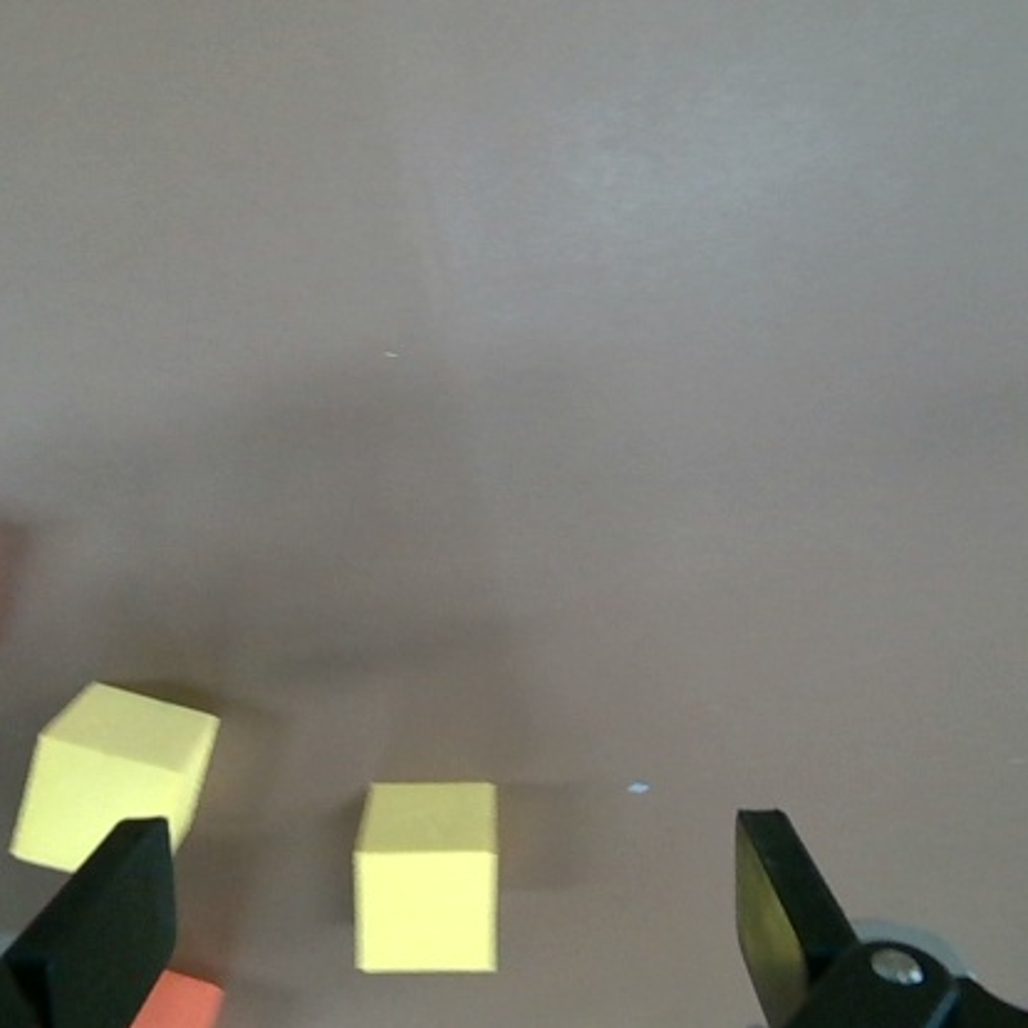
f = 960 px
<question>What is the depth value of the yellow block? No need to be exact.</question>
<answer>17 in</answer>
